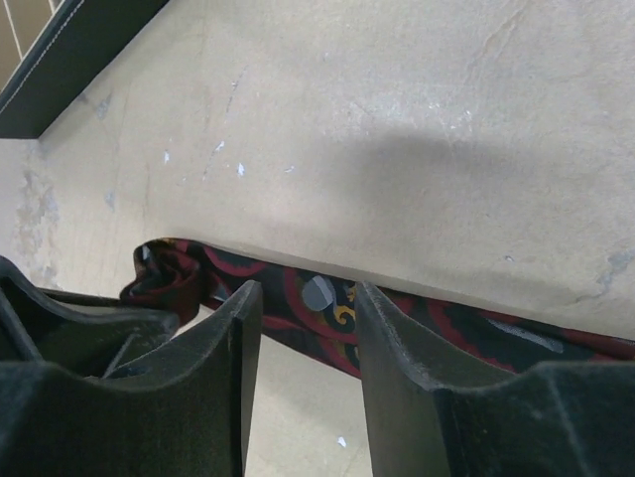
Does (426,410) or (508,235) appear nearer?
(426,410)

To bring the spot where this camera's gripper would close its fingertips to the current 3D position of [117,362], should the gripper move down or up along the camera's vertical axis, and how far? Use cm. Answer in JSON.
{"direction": "down", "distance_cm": 4.0}

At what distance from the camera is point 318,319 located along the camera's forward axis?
8.52 inches

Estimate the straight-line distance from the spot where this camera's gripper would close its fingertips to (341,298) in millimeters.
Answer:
60

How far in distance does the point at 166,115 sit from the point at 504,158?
0.706ft

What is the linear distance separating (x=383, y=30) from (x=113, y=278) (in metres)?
0.290

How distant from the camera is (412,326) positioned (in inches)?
4.01

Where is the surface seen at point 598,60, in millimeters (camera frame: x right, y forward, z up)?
(95, 146, 60)

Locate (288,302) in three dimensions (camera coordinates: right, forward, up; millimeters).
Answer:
(-15, 226, -34)

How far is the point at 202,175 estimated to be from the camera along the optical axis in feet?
0.895

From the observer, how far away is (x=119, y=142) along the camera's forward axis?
0.322m

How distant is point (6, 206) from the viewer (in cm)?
47.5

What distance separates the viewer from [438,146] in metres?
0.183

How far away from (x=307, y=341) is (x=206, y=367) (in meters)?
0.158

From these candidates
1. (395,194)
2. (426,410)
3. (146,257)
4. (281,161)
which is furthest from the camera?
(146,257)

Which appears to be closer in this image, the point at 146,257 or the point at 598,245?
the point at 598,245

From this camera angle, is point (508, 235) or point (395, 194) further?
point (395, 194)

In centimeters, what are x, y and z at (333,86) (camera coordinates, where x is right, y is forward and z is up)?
(0.8, 20.8, 7.3)

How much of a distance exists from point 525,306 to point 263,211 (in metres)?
0.143

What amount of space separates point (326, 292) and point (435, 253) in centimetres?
5.5

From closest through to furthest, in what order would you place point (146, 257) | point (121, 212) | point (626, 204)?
point (626, 204)
point (146, 257)
point (121, 212)

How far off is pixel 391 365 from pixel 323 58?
0.166m

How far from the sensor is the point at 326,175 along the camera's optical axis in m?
0.217

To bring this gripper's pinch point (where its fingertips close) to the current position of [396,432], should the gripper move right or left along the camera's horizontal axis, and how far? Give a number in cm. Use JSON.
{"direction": "right", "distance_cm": 1.8}

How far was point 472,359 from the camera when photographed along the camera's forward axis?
82 millimetres

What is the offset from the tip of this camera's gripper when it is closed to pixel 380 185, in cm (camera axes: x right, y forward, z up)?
(3.2, 5.2, 4.2)

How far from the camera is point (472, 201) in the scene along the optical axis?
0.583 feet
